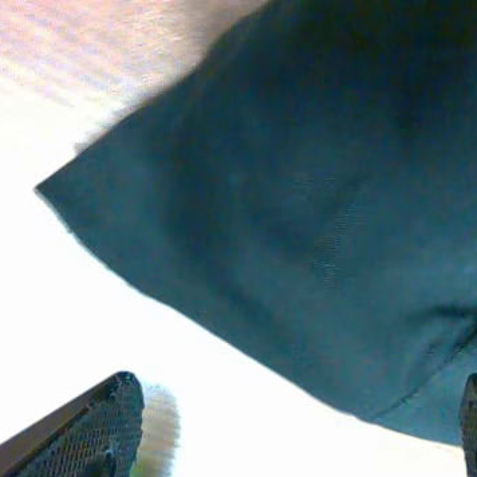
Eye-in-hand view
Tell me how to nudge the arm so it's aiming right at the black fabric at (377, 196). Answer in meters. Translate 0.035 m to the right and 0.007 m up.
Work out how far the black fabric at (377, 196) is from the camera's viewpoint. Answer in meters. It's 0.187 m away.
